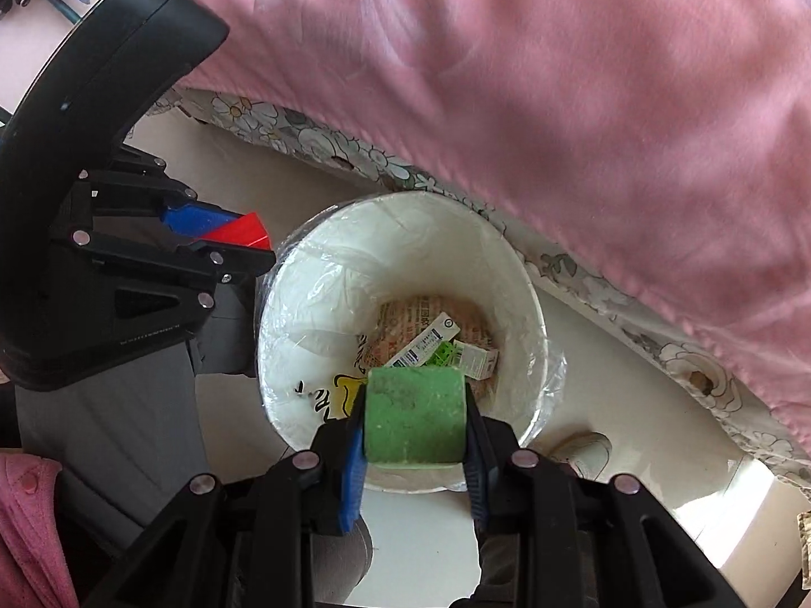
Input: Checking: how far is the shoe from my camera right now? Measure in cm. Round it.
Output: The shoe sits about 43cm away.
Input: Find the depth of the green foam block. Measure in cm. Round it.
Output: About 10cm from the camera.
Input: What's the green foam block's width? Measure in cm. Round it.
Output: Somewhere near 3cm.
